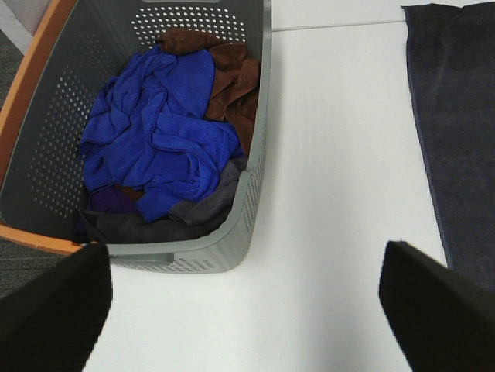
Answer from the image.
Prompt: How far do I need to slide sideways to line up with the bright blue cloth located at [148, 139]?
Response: left by 12.7 centimetres

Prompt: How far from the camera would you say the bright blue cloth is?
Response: 52.2 centimetres

